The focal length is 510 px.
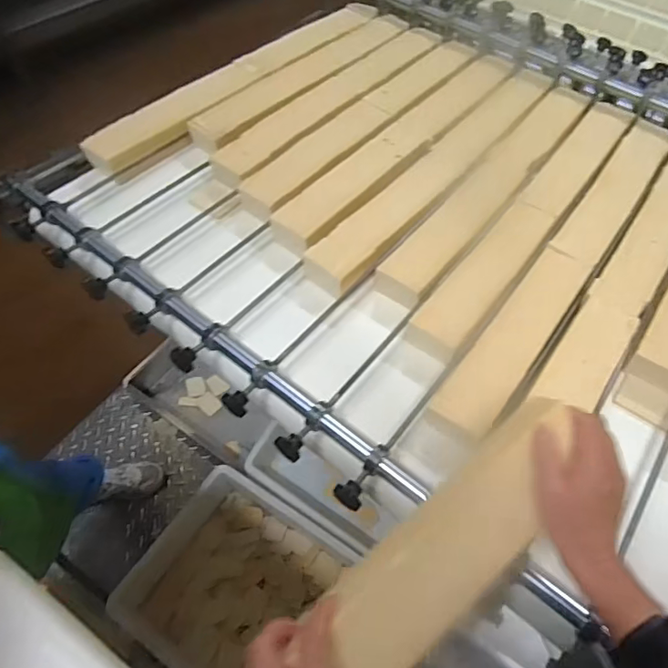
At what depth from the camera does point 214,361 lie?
2.452 feet

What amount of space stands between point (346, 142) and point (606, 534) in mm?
766

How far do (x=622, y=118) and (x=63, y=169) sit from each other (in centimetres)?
103.2

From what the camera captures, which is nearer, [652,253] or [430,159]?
[652,253]

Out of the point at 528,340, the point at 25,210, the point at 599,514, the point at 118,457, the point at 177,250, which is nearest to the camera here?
the point at 599,514

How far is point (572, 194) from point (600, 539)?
1.969 ft

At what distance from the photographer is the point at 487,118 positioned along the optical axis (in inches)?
36.82

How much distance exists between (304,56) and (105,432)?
4.079ft

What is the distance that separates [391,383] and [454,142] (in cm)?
48.4

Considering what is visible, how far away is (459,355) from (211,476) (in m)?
0.96

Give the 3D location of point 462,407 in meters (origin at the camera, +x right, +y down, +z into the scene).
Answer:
(0.160, 0.090, 0.620)

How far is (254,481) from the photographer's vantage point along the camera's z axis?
1.45m

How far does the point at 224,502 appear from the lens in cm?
143.4

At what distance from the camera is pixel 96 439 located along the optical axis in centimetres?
166.7

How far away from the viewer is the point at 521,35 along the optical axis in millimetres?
1166

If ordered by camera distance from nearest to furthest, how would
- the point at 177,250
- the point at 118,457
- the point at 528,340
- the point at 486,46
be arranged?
1. the point at 528,340
2. the point at 177,250
3. the point at 486,46
4. the point at 118,457

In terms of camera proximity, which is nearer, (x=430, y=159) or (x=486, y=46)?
(x=430, y=159)

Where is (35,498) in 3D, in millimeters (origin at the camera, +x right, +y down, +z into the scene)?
(-516, 286, 975)

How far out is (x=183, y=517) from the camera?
140.0cm

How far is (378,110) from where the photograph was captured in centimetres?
97.0

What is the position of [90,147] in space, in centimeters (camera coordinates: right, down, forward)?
(-41.4, -32.4, 93.8)

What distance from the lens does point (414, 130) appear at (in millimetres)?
933

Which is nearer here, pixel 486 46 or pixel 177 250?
pixel 177 250
